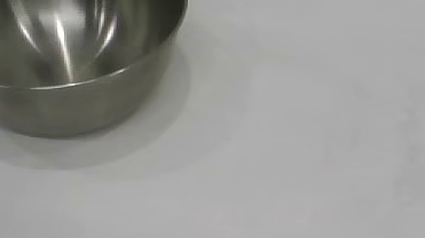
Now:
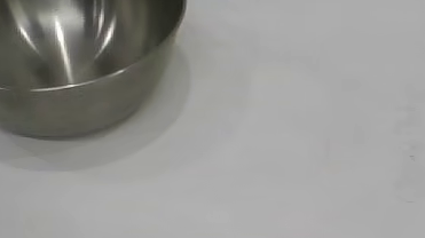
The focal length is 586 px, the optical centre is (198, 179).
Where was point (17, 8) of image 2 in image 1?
[18, 6]
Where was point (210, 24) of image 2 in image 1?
[210, 24]
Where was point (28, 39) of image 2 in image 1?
[28, 37]
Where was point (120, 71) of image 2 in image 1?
[121, 70]
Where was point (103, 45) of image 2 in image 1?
[104, 44]
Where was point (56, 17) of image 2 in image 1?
[57, 16]
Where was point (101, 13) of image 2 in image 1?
[102, 12]
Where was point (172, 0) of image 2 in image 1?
[173, 0]
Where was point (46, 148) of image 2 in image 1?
[46, 146]
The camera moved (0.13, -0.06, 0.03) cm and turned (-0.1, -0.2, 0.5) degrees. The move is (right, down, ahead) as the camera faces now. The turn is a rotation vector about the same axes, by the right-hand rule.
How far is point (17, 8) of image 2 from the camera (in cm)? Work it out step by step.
Match in image 1: (18, 6)
Lens distortion: small
With the camera's turn undone = (18, 6) rotated by (0.1, 0.2, -0.5) degrees = (19, 7)
Parallax in x = 19 - 17 = 2 px, too small to triangulate
Estimated depth ~ 51.6 cm
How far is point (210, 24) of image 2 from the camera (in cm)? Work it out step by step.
Match in image 1: (210, 24)
Lens distortion: small
With the camera's turn undone = (210, 24) rotated by (0.1, 0.2, -0.5) degrees = (211, 23)
Parallax in x = 211 - 210 = 1 px, too small to triangulate
Estimated depth ~ 57.1 cm
